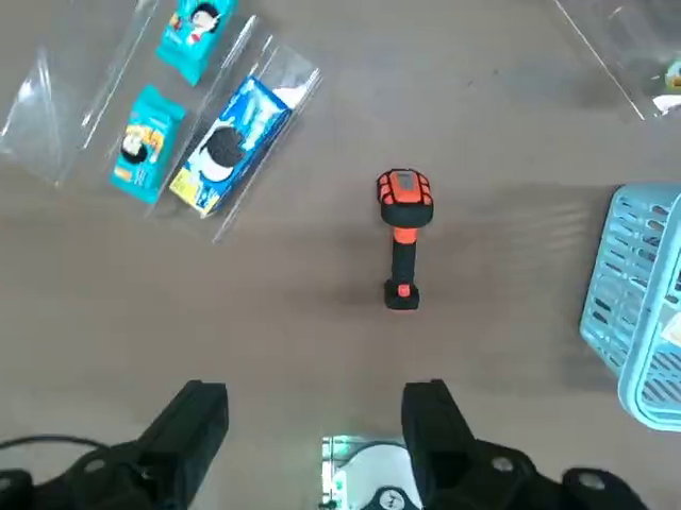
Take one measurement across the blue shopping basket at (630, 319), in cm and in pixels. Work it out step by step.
Actual size ≈ 30.9 cm
Edges: (630, 185), (630, 413)
Size in the image = 413 - 185 = 228 px
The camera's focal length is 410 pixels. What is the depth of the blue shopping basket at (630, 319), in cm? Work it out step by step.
Depth = focal length · actual size / size in the image = 410 · 30.9 / 228 = 55.6 cm
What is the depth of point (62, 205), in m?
0.625
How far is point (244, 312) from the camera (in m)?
0.671
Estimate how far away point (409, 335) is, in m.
0.678
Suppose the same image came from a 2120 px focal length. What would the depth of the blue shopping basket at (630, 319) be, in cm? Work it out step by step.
Depth = focal length · actual size / size in the image = 2120 · 30.9 / 228 = 287.3 cm
